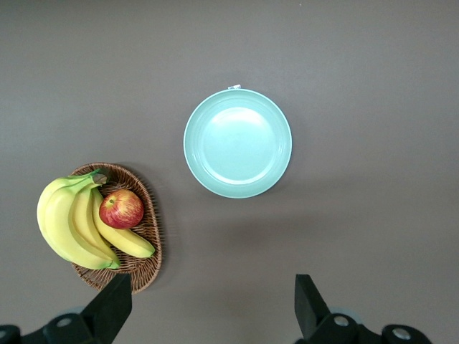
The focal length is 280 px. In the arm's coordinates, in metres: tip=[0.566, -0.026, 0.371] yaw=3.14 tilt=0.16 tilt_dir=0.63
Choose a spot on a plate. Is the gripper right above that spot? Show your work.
Plate: at (238, 135)
Going straight down, the gripper lands at: (251, 172)
Error right in the picture ≈ -0.023 m
Error up in the picture ≈ 0.068 m
Picture right, in the arm's axes = (cos(yaw), sin(yaw)) = (cos(3.14), sin(3.14)) = (-1.000, 0.002)
Picture up, in the arm's axes = (-sin(yaw), cos(yaw)) = (-0.002, -1.000)
Move = error right * picture right + error up * picture up = -0.023 * (-1.000, 0.002) + 0.068 * (-0.002, -1.000) = (0.023, -0.068) m
Target = tip + move = (0.566, -0.026) + (0.023, -0.068) = (0.589, -0.094) m
Distance to move = sqrt(0.023^2 + (-0.068)^2) = 0.072 m
Lined up (within 0.02 m)? 0.072 >= 0.02, so no
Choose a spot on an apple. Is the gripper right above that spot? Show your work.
Apple: at (122, 208)
Going straight down, the gripper lands at: (251, 172)
Error right in the picture ≈ -0.229 m
Error up in the picture ≈ -0.054 m
Picture right, in the arm's axes = (cos(yaw), sin(yaw)) = (cos(3.14), sin(3.14)) = (-1.000, 0.002)
Picture up, in the arm's axes = (-sin(yaw), cos(yaw)) = (-0.002, -1.000)
Move = error right * picture right + error up * picture up = -0.229 * (-1.000, 0.002) + (-0.054) * (-0.002, -1.000) = (0.229, 0.054) m
Target = tip + move = (0.566, -0.026) + (0.229, 0.054) = (0.795, 0.028) m
Distance to move = sqrt(0.229^2 + 0.054^2) = 0.235 m
Lined up (within 0.02 m)? 0.235 >= 0.02, so no
